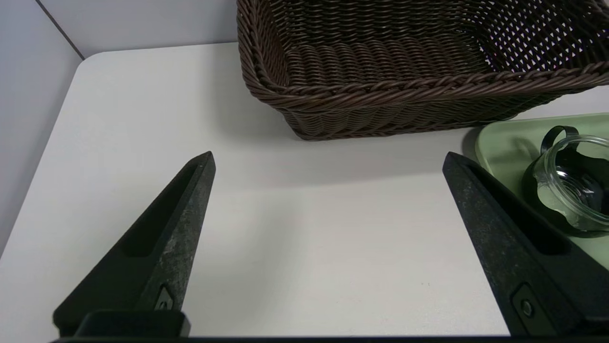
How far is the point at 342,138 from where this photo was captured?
1.011ft

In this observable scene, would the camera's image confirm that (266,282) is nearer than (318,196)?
Yes

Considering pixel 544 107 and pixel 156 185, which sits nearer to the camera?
pixel 156 185

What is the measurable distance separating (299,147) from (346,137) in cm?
4.8

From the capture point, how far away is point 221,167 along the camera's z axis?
295 mm

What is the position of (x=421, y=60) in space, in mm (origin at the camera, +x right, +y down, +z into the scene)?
(136, -124, 347)

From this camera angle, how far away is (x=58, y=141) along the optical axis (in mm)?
315

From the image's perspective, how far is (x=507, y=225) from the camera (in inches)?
3.23

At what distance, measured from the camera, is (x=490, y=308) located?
0.749 ft

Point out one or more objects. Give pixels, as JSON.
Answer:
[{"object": "jar", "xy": [570, 180]}]

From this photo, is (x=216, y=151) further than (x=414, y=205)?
Yes

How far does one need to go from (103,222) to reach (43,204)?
0.209ft

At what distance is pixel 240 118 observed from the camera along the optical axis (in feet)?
1.067

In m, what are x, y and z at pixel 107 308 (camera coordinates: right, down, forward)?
(-0.038, 0.028, 0.060)

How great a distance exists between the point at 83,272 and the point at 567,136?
16.46 inches

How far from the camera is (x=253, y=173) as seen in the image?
11.47 inches

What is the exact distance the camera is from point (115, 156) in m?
0.304

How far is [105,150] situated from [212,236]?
15.2 cm
